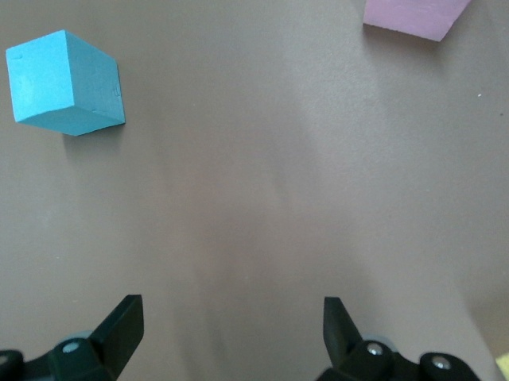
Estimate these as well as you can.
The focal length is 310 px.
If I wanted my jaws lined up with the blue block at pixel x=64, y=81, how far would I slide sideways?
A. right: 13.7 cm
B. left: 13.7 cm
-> B. left: 13.7 cm
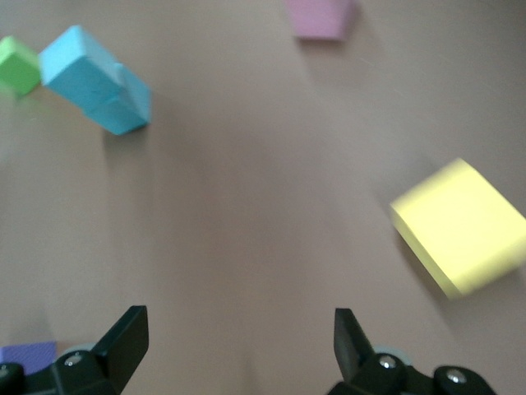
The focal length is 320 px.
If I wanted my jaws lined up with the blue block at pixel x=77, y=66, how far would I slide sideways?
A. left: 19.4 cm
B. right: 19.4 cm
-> A. left: 19.4 cm
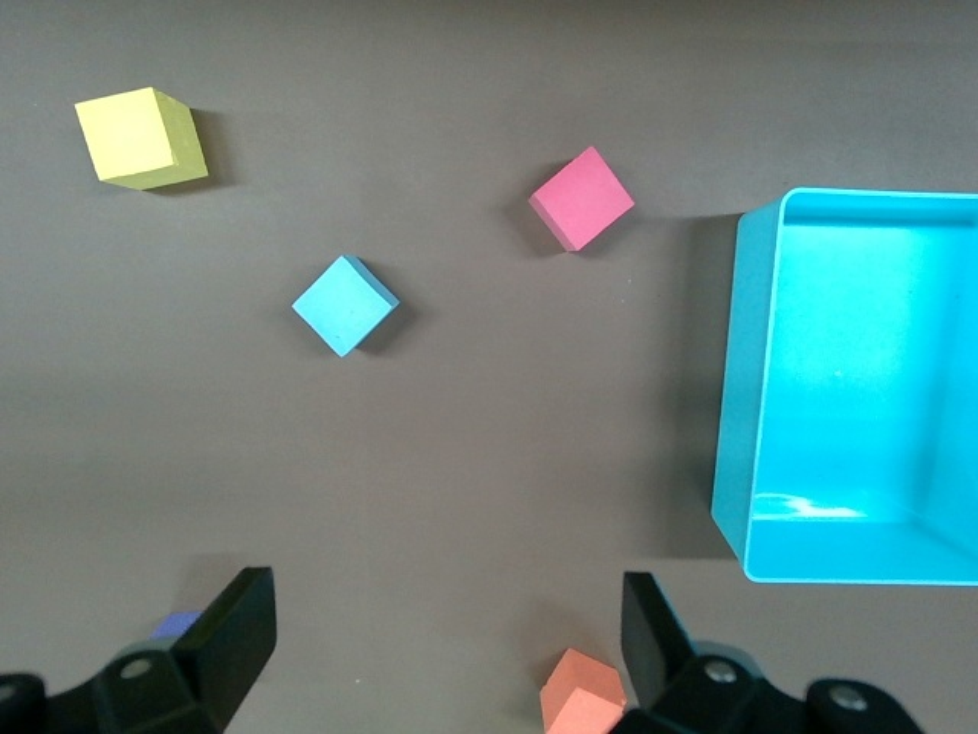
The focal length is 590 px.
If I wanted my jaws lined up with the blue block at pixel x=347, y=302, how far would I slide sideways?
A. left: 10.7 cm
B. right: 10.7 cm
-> A. left: 10.7 cm
